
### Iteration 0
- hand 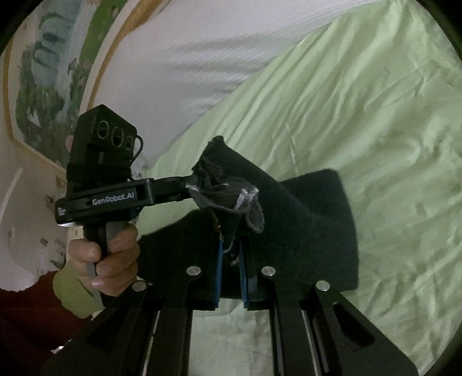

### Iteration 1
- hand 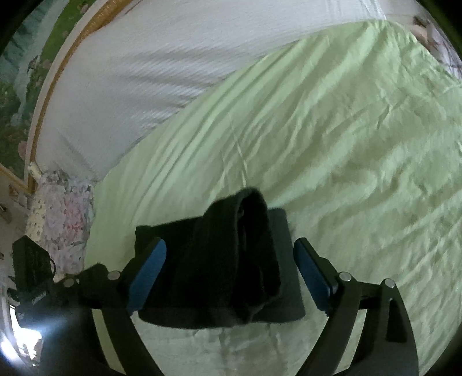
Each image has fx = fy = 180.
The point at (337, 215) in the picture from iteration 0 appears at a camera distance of 0.156 m.
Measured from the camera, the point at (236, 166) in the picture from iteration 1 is 0.266 m away.
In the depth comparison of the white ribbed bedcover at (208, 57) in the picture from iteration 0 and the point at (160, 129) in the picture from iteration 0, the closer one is the white ribbed bedcover at (208, 57) in the picture from iteration 0.
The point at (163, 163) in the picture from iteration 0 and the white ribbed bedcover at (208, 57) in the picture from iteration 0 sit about 0.362 m from each other.
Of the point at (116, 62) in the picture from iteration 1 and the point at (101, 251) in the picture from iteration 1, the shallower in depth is the point at (116, 62) in the picture from iteration 1.
